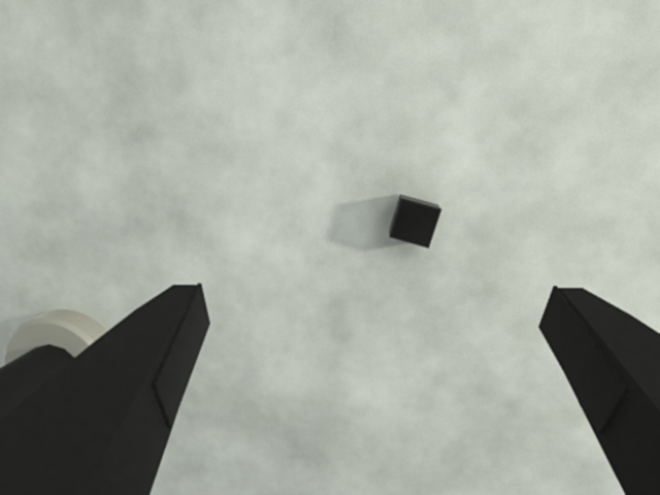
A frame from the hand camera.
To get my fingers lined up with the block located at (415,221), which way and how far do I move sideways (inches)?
Right 1.5 in
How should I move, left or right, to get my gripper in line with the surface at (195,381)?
Left
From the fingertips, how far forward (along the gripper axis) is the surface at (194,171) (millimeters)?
Around 184 mm
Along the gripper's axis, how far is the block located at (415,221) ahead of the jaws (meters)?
Around 0.135 m
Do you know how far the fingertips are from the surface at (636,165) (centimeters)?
Around 23.4 cm
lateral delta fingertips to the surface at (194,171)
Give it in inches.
Left 4.4 in
